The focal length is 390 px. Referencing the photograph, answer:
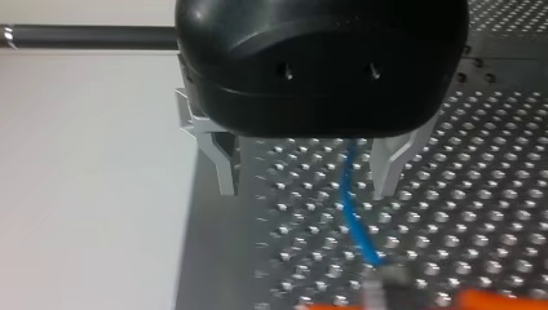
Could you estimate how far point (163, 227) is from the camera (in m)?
0.267

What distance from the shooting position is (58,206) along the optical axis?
0.926 feet

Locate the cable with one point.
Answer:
(352, 213)

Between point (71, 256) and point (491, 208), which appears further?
point (491, 208)

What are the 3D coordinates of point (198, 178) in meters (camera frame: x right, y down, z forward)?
(-0.059, 0.009, 0.289)

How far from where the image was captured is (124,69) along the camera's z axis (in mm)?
425

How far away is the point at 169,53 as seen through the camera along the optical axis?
509 millimetres

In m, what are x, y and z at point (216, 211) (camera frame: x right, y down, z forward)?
(-0.042, 0.030, 0.267)

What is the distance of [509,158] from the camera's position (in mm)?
324

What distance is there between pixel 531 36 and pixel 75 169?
52.4cm

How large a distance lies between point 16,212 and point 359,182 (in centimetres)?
24.6

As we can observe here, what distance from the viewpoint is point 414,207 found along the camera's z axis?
277 millimetres

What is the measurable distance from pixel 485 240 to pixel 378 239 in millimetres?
72

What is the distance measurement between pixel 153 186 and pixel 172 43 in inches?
10.82

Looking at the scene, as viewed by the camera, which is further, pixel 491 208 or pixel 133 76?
pixel 133 76

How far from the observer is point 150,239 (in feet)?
0.855

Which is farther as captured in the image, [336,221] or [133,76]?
[133,76]

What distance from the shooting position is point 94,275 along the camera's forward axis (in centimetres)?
24.1
